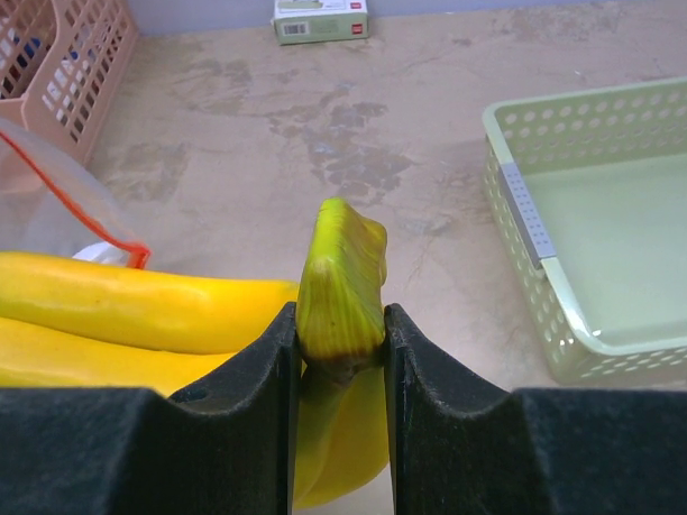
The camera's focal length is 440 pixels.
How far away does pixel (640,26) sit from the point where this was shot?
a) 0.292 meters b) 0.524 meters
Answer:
b
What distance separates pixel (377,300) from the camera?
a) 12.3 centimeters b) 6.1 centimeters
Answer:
a
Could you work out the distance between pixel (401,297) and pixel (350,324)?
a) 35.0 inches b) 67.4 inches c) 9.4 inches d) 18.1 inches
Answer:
c
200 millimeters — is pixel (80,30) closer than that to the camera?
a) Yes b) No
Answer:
b
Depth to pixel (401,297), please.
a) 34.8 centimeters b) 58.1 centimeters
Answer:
a
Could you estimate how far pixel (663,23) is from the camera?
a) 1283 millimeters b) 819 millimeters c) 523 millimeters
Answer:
c
